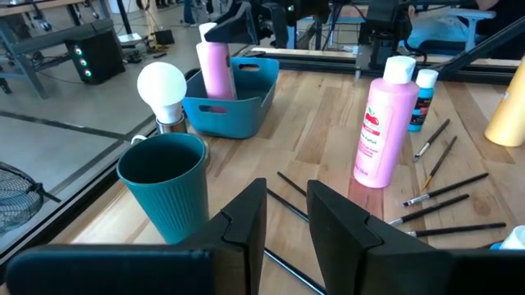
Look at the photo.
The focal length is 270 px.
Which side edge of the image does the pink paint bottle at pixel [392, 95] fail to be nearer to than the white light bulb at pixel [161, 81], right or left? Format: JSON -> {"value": "left"}
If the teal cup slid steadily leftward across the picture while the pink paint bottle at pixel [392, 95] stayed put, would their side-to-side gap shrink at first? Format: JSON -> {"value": "no"}
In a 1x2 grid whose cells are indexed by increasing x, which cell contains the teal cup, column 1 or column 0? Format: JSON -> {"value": "column 0"}
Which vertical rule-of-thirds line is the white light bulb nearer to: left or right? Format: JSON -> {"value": "left"}
